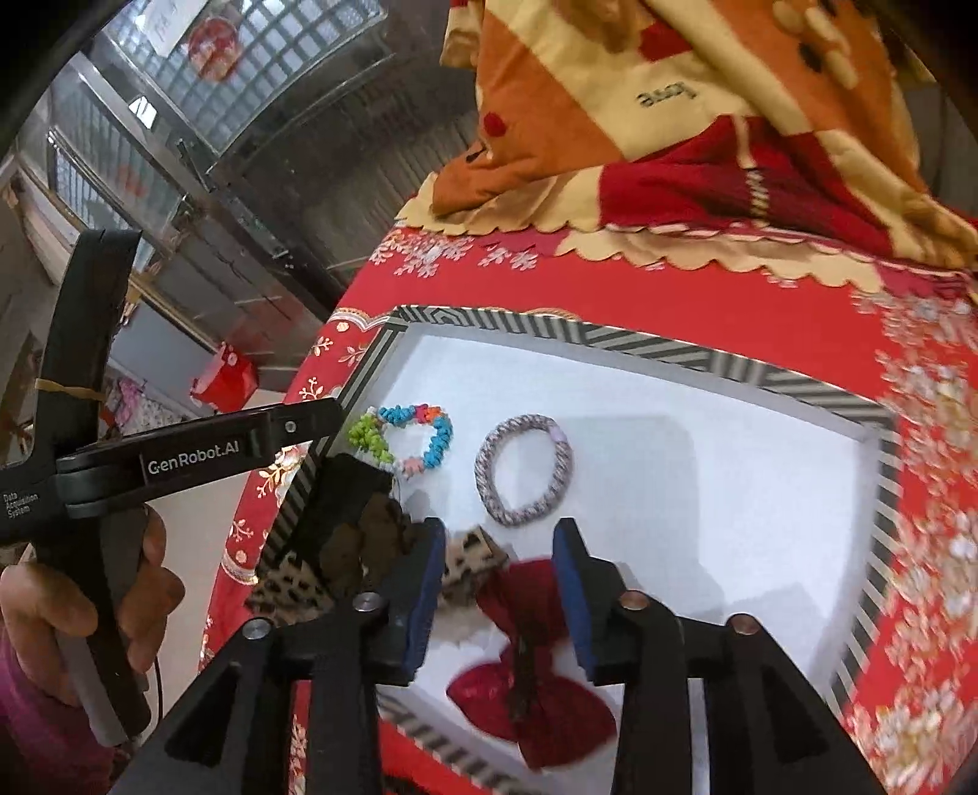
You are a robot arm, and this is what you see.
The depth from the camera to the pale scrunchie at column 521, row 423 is 8.5 in.
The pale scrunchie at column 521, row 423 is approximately 2.2 in in width.
